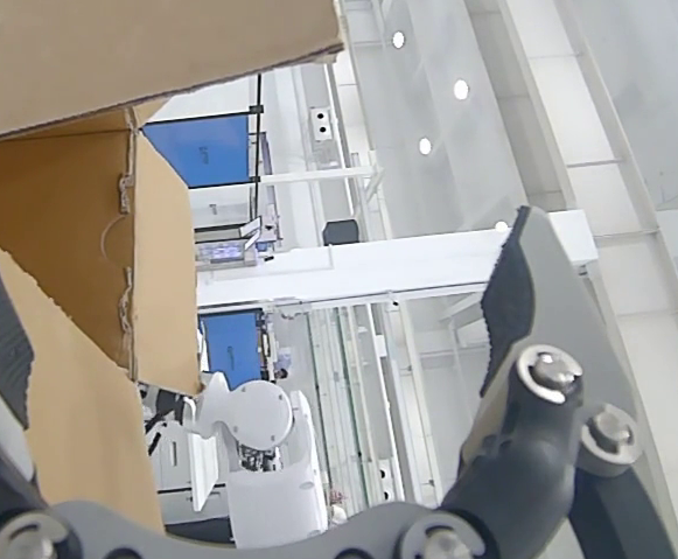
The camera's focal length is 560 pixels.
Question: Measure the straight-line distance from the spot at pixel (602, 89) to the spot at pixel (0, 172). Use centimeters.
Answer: roughly 775.3 centimeters

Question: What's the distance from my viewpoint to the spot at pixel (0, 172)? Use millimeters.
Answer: roughly 461 millimeters

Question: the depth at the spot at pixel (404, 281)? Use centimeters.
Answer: roughly 727.1 centimeters

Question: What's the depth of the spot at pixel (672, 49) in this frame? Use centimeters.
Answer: roughly 636.1 centimeters

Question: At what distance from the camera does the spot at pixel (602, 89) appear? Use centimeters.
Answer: roughly 701.1 centimeters

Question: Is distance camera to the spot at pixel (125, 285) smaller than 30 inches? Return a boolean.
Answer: true

